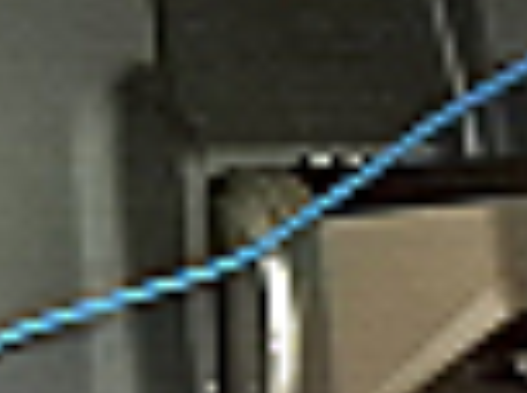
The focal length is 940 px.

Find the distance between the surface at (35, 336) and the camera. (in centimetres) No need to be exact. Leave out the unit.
38
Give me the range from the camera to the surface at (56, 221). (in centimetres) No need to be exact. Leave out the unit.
40
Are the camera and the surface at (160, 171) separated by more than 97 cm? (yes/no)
No.
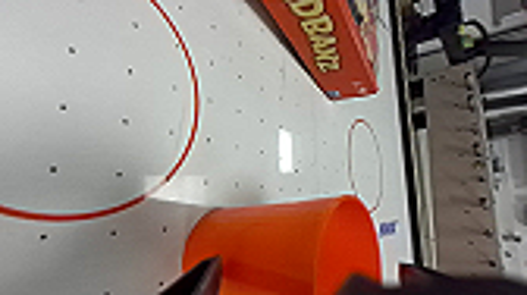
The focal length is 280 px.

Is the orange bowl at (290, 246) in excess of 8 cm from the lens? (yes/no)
Yes.
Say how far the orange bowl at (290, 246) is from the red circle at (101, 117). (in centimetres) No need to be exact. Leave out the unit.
10
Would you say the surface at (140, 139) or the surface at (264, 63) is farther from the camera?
surface at (264, 63)
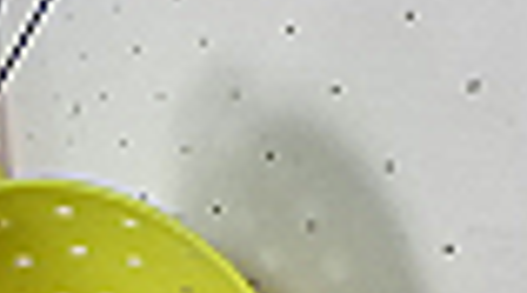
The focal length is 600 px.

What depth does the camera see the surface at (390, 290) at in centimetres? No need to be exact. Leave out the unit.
13
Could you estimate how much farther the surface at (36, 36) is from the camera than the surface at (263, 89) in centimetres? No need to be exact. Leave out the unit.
10
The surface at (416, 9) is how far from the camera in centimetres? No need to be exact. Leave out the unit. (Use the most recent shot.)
15
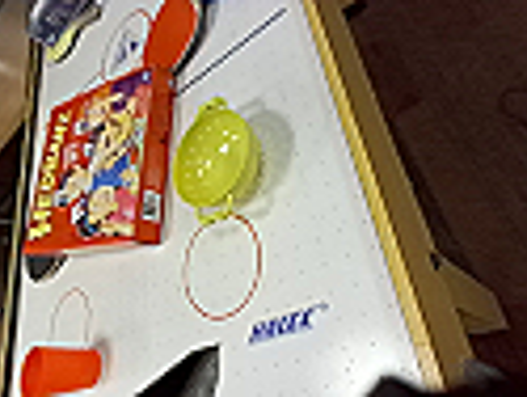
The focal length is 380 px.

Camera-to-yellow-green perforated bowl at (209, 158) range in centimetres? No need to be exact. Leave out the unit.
47
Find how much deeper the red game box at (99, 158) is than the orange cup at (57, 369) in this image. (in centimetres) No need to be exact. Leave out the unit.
9
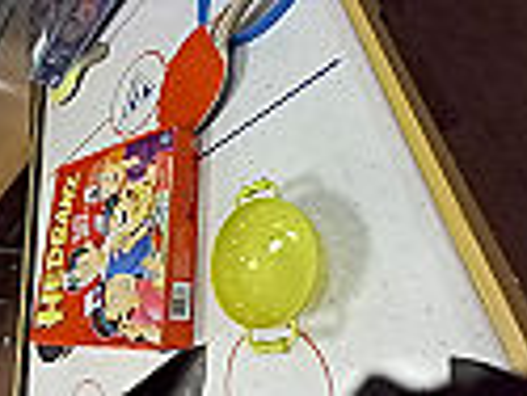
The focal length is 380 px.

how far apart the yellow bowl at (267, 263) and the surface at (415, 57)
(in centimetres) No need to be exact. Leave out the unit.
101
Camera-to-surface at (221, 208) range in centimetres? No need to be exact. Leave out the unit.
45
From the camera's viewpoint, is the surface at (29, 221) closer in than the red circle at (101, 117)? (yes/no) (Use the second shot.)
Yes.
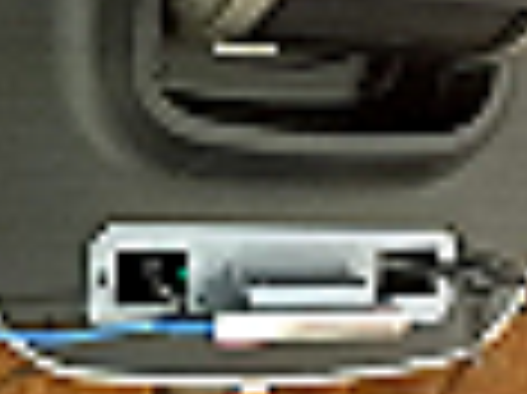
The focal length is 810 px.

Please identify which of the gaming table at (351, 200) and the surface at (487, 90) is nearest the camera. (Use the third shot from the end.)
gaming table at (351, 200)
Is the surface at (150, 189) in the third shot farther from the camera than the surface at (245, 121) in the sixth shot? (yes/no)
No.
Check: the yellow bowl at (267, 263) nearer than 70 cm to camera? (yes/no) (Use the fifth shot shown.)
Yes.
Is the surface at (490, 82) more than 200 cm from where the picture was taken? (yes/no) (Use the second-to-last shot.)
No.
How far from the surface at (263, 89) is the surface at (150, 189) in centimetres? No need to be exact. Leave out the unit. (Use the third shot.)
5
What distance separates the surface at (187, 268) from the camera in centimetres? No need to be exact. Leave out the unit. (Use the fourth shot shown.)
47
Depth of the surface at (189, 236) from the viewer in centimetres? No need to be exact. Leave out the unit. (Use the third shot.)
13
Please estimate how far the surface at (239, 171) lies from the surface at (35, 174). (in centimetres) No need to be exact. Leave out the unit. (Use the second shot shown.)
11
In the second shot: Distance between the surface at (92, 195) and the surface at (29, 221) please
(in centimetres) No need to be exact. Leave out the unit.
2
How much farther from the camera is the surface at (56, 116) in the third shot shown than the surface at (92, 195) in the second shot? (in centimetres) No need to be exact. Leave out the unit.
13
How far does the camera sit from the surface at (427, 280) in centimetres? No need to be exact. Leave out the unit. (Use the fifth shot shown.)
28
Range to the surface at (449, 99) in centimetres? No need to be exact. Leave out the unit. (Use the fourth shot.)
106
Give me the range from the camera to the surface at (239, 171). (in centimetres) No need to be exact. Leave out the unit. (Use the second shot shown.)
19
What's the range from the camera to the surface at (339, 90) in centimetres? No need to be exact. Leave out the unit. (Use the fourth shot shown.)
38
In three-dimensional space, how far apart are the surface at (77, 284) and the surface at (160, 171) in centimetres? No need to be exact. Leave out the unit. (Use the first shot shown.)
6
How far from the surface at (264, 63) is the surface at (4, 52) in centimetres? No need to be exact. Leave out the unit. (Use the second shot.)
16
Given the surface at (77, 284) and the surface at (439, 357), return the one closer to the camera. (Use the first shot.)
surface at (439, 357)
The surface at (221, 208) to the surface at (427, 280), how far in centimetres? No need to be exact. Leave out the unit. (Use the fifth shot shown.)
24
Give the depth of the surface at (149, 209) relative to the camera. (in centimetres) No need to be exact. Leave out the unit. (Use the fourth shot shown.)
52
